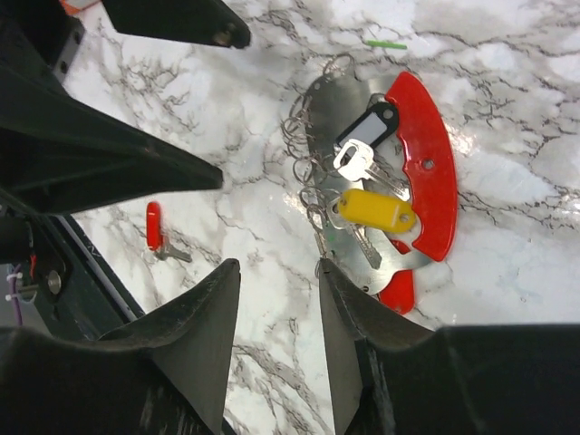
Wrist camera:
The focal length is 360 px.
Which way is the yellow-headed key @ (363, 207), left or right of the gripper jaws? Right.
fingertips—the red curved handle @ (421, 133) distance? About 12.9 cm.
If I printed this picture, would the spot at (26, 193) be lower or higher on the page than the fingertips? Higher.
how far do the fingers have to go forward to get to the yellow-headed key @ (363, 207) About 7.1 cm.
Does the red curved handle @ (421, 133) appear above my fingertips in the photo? Yes.
